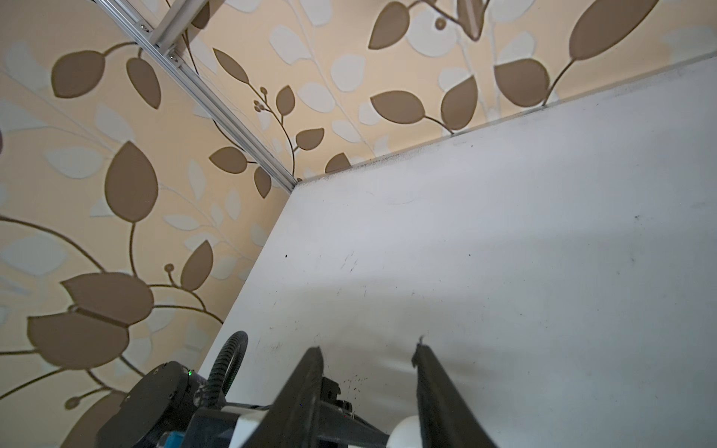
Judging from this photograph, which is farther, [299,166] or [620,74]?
[299,166]

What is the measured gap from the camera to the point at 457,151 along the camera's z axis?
1.557 ft

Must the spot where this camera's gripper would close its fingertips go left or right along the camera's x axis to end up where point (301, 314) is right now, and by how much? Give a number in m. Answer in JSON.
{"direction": "left", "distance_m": 0.114}

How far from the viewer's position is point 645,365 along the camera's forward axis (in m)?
0.21

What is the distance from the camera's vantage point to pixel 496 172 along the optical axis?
0.40 m

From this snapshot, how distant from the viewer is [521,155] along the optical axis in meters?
0.39

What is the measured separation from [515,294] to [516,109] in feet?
1.13

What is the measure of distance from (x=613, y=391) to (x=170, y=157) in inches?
30.89

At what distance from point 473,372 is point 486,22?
45.6 cm

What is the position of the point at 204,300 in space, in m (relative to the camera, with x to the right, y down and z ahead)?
(-0.385, 0.184, 0.592)

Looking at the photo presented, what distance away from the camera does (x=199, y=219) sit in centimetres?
60.1

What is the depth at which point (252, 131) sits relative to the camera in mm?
695

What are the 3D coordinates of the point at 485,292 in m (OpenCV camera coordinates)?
(0.143, 0.085, 0.305)

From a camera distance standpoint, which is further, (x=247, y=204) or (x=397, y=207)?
(x=247, y=204)

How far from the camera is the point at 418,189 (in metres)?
0.47

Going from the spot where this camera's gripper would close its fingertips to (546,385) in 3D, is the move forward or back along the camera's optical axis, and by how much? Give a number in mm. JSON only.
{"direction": "forward", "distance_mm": 136}

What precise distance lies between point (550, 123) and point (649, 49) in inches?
5.87

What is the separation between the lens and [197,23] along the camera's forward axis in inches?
19.95

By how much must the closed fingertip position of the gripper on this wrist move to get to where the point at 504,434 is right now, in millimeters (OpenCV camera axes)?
(124, 133, 132)

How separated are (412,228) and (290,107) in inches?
16.12

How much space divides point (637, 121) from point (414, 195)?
12.21 inches

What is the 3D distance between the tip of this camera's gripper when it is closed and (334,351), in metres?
0.31

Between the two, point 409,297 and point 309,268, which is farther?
point 309,268

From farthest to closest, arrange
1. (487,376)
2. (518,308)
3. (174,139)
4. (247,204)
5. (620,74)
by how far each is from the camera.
(247,204)
(174,139)
(620,74)
(518,308)
(487,376)

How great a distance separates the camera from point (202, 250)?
1.967 ft

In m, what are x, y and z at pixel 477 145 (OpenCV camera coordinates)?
(0.199, -0.121, 0.456)

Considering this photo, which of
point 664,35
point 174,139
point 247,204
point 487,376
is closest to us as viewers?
point 487,376
